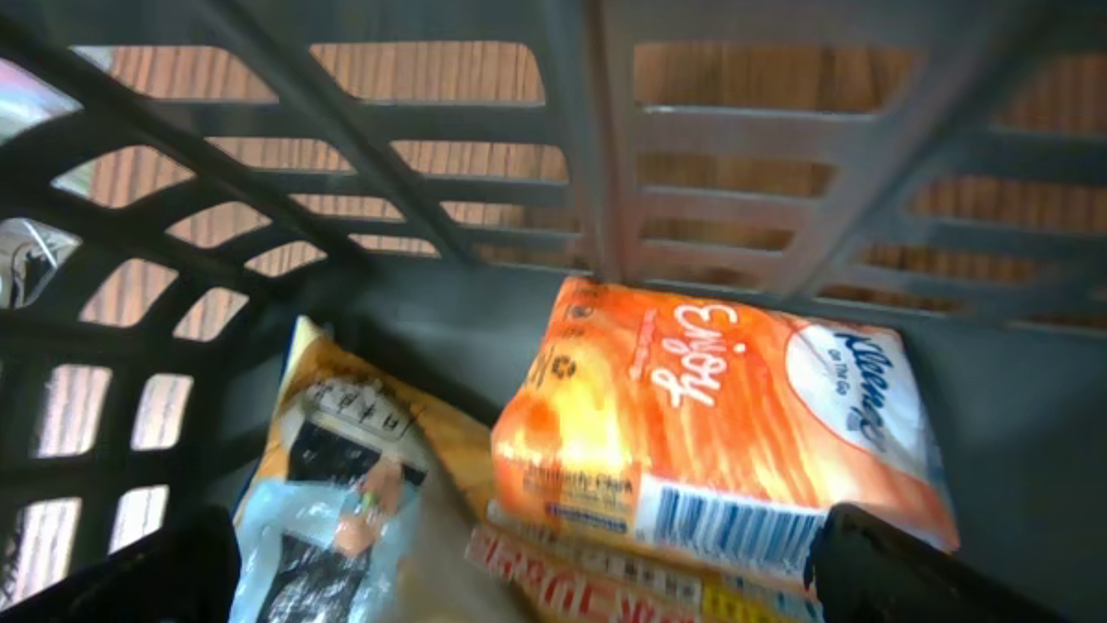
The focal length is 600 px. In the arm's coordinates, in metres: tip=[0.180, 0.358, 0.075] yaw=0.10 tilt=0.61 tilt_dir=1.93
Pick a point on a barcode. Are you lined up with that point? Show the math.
Barcode: at (743, 533)
Spot straight below the gripper: (532, 521)
Gap right in the picture ≈ 0.038 m
Gap up in the picture ≈ 0.000 m
Picture right, in the arm's axes = (cos(yaw), sin(yaw)) = (cos(0.10), sin(0.10)) = (0.995, 0.100)
Picture up, in the arm's axes = (-sin(yaw), cos(yaw)) = (-0.100, 0.995)
Move = gap right * picture right + gap up * picture up = 0.038 * (0.995, 0.100) + 0.000 * (-0.100, 0.995) = (0.038, 0.004) m
Goal = tip + move = (0.180, 0.358) + (0.038, 0.004) = (0.218, 0.362) m
Length of the move = sqrt(0.038^2 + 0.004^2) = 0.038 m
Lined up (within 0.02 m)? 0.038 >= 0.02, so no
